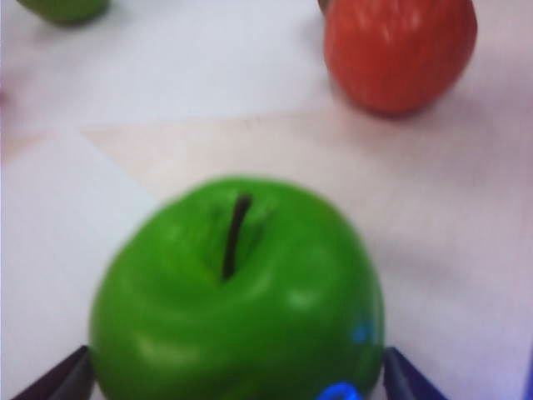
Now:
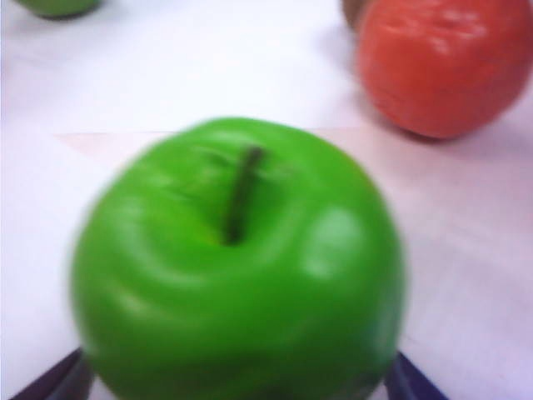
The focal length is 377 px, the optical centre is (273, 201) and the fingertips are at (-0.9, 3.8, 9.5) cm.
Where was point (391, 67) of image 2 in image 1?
[348, 55]
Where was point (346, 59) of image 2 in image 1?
[321, 46]
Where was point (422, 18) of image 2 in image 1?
[370, 12]
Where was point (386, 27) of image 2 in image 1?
[342, 21]
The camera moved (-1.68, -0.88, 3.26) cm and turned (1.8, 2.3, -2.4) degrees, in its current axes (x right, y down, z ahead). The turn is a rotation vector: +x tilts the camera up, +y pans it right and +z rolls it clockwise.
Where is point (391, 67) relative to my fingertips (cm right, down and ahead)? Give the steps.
Match in image 1: (348, 55)
Lens distortion: small
Corrected for the turn = (348, 55) rotated by (-1.8, -2.3, 2.4) degrees = (337, 72)
Parallax in x = 337 − 391 = -54 px
Pixels from centre = 337 − 273 = 64 px
Depth = (focal length × move right − pixels from centre × move ahead) / parallax = (377 × (-1.68) − 64 × 3.26) / (-54) = (-633.36 − 208.64) / (-54) = -842 / (-54) = 15.6 cm
Right of the camera = (x − centre x) × depth / focal length = (391 − 273) × 15.6 / 377 = 4.9 cm
Down from the camera = (y − centre y) × depth / focal length = (67 − 201) × 15.6 / 377 = -5.5 cm
From the fingertips = (right, down, depth) − fingertips = (4.9, -5.5, 15.6) − (-0.9, 3.8, 9.5) = (5.8, -9.3, 6.1) cm
Between the fingers? no
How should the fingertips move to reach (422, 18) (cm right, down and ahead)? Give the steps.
Match in image 1: (370, 12)
Lens distortion: small
Corrected for the turn = (370, 12) rotated by (-1.8, -2.3, 2.4) degrees = (360, 32)
Parallax in x = 360 − 422 = -62 px
Pixels from centre = 360 − 273 = 87 px
Depth = (focal length × move right − pixels from centre × move ahead) / parallax = (377 × (-1.68) − 87 × 3.26) / (-62) = (-633.36 − 283.62) / (-62) = -916.98 / (-62) = 14.8 cm
Right of the camera = (x − centre x) × depth / focal length = (422 − 273) × 14.8 / 377 = 5.8 cm
Down from the camera = (y − centre y) × depth / focal length = (18 − 201) × 14.8 / 377 = -7.2 cm
From the fingertips = (right, down, depth) − fingertips = (5.8, -7.2, 14.8) − (-0.9, 3.8, 9.5) = (6.7, -11.0, 5.3) cm
Between the fingers? no
